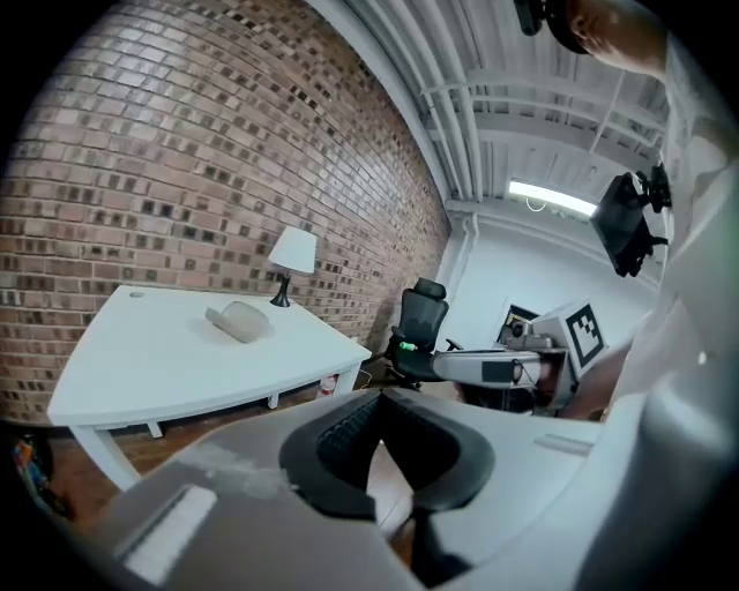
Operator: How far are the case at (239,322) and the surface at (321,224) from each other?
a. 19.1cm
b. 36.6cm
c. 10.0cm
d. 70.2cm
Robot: d
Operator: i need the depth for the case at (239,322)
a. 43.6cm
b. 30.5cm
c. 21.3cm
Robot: a
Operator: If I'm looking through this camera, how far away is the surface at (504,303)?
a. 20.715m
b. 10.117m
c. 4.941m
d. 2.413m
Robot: d
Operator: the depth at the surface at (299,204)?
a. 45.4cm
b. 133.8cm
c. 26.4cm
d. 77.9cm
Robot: d
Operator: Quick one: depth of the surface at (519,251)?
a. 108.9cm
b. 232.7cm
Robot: b
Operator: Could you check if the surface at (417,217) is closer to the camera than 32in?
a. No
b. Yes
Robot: a
